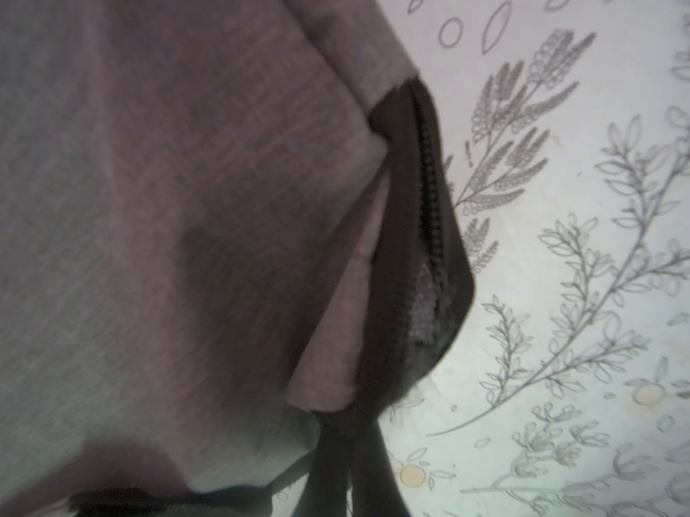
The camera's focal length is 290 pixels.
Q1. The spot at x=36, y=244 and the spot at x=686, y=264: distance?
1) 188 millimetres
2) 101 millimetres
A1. 1) 188 millimetres

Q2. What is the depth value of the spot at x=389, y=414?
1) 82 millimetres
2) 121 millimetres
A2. 2) 121 millimetres

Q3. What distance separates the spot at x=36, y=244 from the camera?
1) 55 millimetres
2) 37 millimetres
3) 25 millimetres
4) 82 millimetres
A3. 4) 82 millimetres

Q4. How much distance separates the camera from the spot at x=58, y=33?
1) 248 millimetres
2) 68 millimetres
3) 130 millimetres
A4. 2) 68 millimetres

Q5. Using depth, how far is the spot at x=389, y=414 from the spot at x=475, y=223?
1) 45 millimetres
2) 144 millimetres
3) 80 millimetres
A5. 3) 80 millimetres

